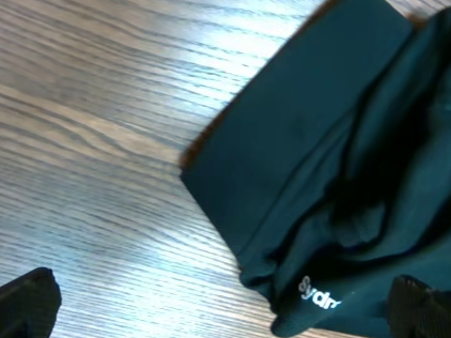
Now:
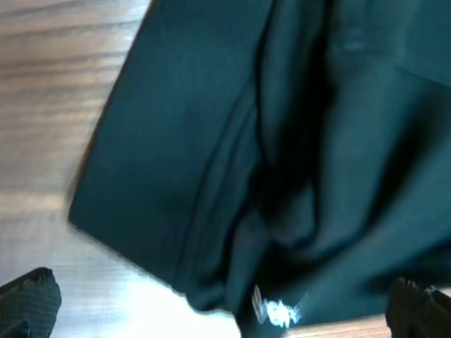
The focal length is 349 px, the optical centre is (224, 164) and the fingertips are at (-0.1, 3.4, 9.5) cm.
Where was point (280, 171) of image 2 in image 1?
[354, 187]
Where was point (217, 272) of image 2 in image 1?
[274, 255]
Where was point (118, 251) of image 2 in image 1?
[205, 212]
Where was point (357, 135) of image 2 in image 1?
[432, 175]
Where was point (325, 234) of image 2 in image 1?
[383, 246]
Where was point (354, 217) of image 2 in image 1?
[410, 239]
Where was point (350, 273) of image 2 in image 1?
[386, 287]
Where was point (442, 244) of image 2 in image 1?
out of view
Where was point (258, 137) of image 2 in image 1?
[343, 155]
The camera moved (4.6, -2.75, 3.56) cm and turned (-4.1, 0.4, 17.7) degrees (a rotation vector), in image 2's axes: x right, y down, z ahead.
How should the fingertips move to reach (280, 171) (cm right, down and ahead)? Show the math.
Same point in image 1: (354, 187)
Lens distortion: small
Corrected for the turn = (354, 187) rotated by (4.1, -0.4, -17.7) degrees = (349, 122)
Parallax in x = 349 - 280 = 69 px
Pixels from centre = 349 - 224 = 125 px
Depth = (focal length × move right - pixels from centre × move ahead) / parallax = (349 × 4.6 - 125 × 3.56) / 69 = (1605.4 - 445) / 69 = 1160.4 / 69 = 16.8 cm
Right of the camera = (x - centre x) × depth / focal length = (280 - 224) × 16.8 / 349 = 2.7 cm
Down from the camera = (y - centre y) × depth / focal length = (171 - 164) × 16.8 / 349 = 0.3 cm
From the fingertips = (right, down, depth) - fingertips = (2.7, 0.3, 16.8) - (-0.1, 3.4, 9.5) = (2.8, -3.1, 7.3) cm
If I closed now, would that point be between the fingertips? no
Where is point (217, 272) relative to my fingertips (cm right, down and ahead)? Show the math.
Same point in image 1: (274, 255)
Lens distortion: small
Corrected for the turn = (274, 255) rotated by (4.1, -0.4, -17.7) degrees = (292, 210)
Parallax in x = 292 - 217 = 75 px
Pixels from centre = 292 - 224 = 68 px
Depth = (focal length × move right - pixels from centre × move ahead) / parallax = (349 × 4.6 - 68 × 3.56) / 75 = (1605.4 - 242.08) / 75 = 1363.32 / 75 = 18.2 cm
Right of the camera = (x - centre x) × depth / focal length = (217 - 224) × 18.2 / 349 = -0.4 cm
Down from the camera = (y - centre y) × depth / focal length = (272 - 164) × 18.2 / 349 = 5.6 cm
From the fingertips = (right, down, depth) - fingertips = (-0.4, 5.6, 18.2) - (-0.1, 3.4, 9.5) = (-0.3, 2.2, 8.7) cm
If I closed now, would that point be between the fingertips? no
